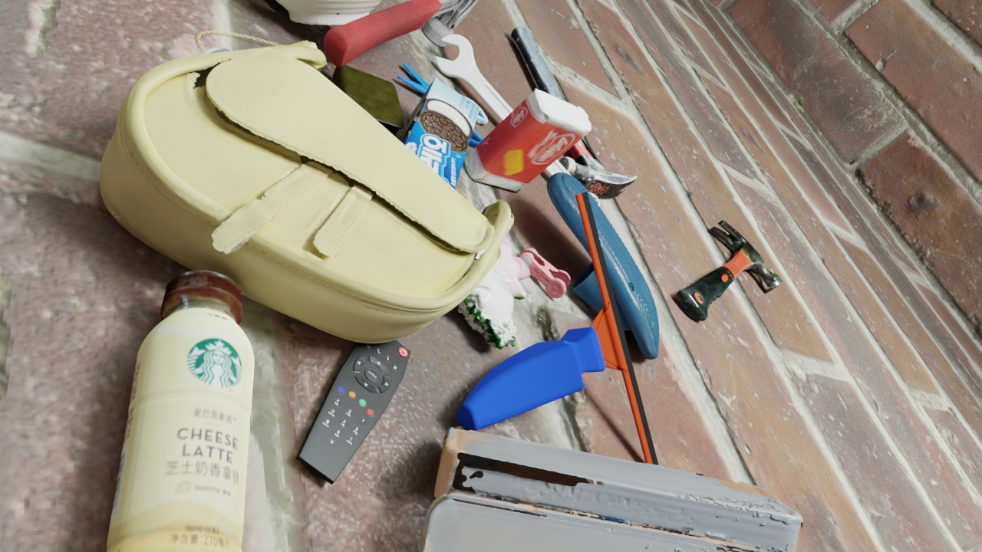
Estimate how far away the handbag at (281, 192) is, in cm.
44.5
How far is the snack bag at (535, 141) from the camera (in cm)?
71.7
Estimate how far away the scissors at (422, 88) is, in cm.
78.0
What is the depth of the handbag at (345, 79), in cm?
61.7
